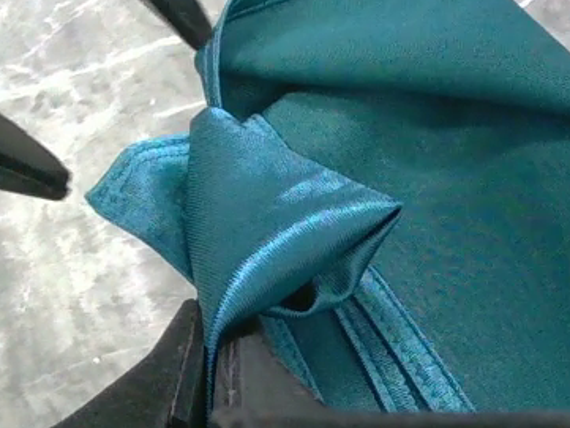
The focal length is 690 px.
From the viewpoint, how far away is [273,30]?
0.185 meters

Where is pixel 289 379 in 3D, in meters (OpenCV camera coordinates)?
(0.001, 0.024, 0.099)

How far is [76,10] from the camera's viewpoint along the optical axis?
260mm

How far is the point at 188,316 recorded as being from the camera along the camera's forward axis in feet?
0.434

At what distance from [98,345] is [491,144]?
116 mm

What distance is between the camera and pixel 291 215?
13.1 cm

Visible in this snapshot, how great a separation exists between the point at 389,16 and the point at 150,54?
9.3 cm

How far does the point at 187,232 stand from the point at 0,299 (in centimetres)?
9.3

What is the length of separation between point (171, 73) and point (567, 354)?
5.85 inches

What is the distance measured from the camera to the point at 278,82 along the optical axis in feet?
0.597

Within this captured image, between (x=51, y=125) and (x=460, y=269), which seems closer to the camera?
(x=460, y=269)

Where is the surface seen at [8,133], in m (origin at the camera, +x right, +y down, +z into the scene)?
(-0.051, -0.015, 0.124)

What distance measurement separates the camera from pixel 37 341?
0.197 m

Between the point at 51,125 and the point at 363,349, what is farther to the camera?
the point at 51,125

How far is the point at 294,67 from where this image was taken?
176 millimetres

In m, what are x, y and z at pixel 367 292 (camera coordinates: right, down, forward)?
(0.018, 0.017, 0.150)

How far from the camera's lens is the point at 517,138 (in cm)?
15.4

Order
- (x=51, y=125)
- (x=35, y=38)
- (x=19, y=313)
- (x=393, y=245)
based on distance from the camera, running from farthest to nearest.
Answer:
(x=35, y=38) > (x=51, y=125) > (x=19, y=313) > (x=393, y=245)

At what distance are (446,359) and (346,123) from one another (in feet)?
0.206

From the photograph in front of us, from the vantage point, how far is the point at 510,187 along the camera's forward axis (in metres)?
0.152

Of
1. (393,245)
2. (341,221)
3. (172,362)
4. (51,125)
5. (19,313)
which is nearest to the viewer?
(172,362)

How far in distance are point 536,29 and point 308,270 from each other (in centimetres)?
8.5

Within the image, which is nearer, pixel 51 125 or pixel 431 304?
pixel 431 304
